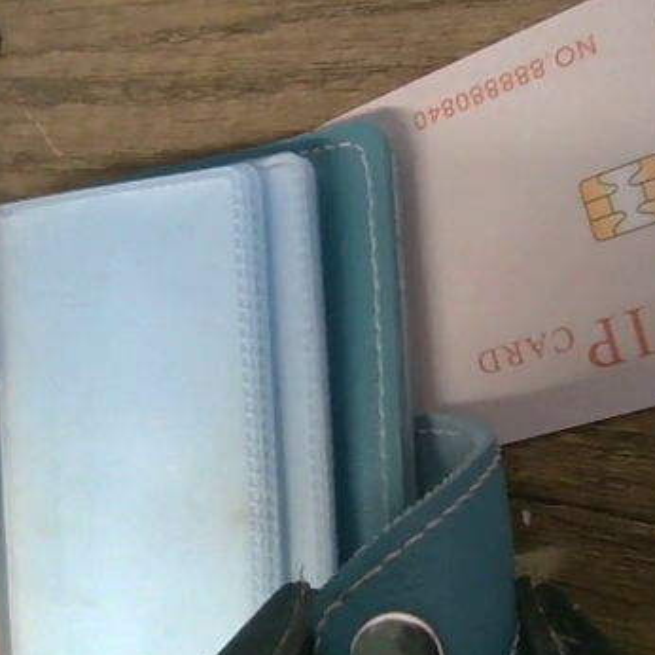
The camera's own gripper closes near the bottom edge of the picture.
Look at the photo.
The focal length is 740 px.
Question: To get the white VIP card @ (x=561, y=228) straight ahead of the gripper, up or down in its camera view?
Answer: up

Question: how much the gripper must go left-right, up-down and front-back for touching the card holder @ (x=360, y=315)?
Answer: 8 millimeters left; 35 millimeters up; 22 millimeters forward

Question: Checking: how far is the white VIP card @ (x=561, y=228) from my camera right now?
Answer: 100 millimeters

Question: Find the left/right offset of the white VIP card @ (x=561, y=228) relative to the tips of the gripper.
Answer: 19 millimeters right

